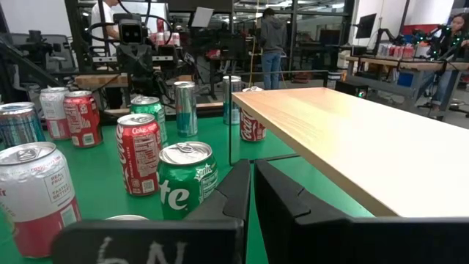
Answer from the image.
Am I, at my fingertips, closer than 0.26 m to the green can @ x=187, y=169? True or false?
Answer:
true
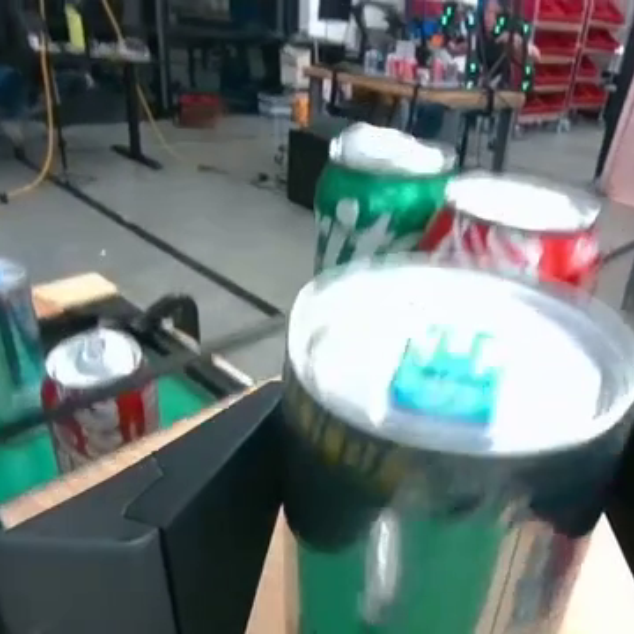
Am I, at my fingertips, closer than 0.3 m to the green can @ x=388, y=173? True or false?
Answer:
true
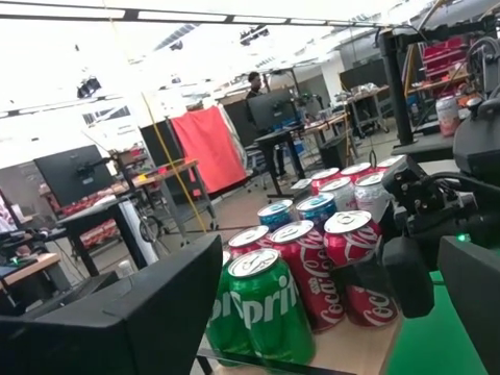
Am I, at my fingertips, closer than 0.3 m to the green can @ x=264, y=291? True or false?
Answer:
true
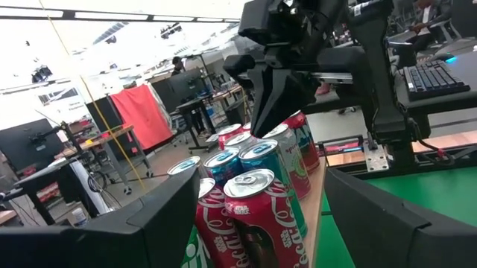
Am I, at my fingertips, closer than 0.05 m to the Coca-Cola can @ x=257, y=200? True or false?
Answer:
false
